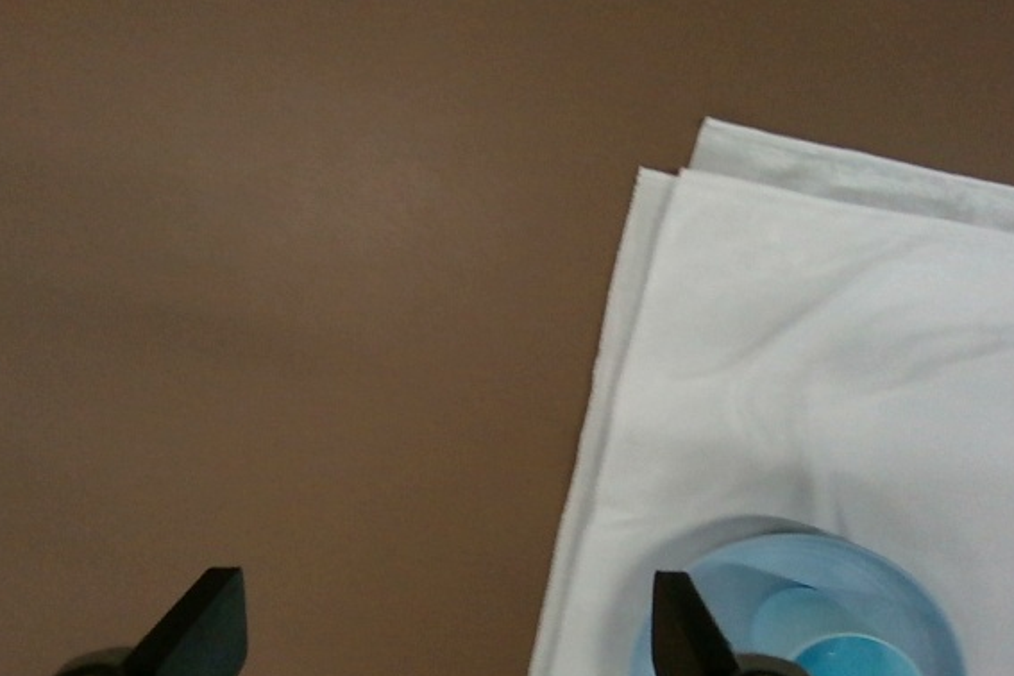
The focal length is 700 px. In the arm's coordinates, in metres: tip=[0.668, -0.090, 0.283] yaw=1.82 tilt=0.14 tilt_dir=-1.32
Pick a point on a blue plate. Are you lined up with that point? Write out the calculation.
Blue plate: pixel (907, 578)
Going straight down, the gripper lands at: (536, 406)
Offset right in the image: about 0.224 m
Offset up in the image: about -0.105 m
Image right, in the arm's axes = (cos(yaw), sin(yaw)) = (cos(1.82), sin(1.82)) = (-0.247, 0.969)
Image up, in the arm's axes = (-sin(yaw), cos(yaw)) = (-0.969, -0.247)
Move = offset right * image right + offset up * image up = 0.224 * (-0.247, 0.969) + (-0.105) * (-0.969, -0.247) = (0.046, 0.243) m
Goal = tip + move = (0.668, -0.090) + (0.046, 0.243) = (0.714, 0.153) m
Length of the move = sqrt(0.046^2 + 0.243^2) = 0.247 m
Lined up (within 0.02 m)? 0.247 >= 0.02, so no
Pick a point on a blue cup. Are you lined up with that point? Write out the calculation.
Blue cup: pixel (853, 673)
Going straight down, the gripper lands at: (536, 406)
Offset right in the image: about 0.180 m
Offset up in the image: about -0.144 m
Image right, in the arm's axes = (cos(yaw), sin(yaw)) = (cos(1.82), sin(1.82)) = (-0.247, 0.969)
Image up, in the arm's axes = (-sin(yaw), cos(yaw)) = (-0.969, -0.247)
Move = offset right * image right + offset up * image up = 0.180 * (-0.247, 0.969) + (-0.144) * (-0.969, -0.247) = (0.095, 0.210) m
Goal = tip + move = (0.668, -0.090) + (0.095, 0.210) = (0.763, 0.120) m
Length of the move = sqrt(0.095^2 + 0.210^2) = 0.230 m
Lined up (within 0.02 m)? 0.230 >= 0.02, so no
